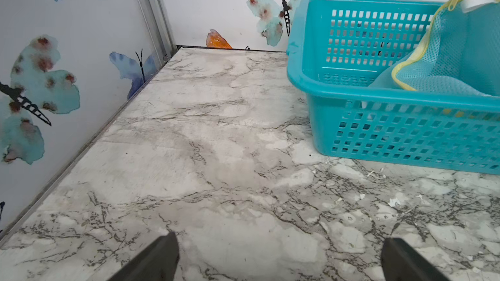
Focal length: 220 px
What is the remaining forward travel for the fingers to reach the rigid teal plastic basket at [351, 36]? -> 0.323 m.
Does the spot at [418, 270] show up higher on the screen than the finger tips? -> No.
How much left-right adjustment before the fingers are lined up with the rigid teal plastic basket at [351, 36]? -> Right: 0.120 m.
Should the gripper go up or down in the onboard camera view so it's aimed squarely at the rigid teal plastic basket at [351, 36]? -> Up.
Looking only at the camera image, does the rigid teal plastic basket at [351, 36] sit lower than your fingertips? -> No.
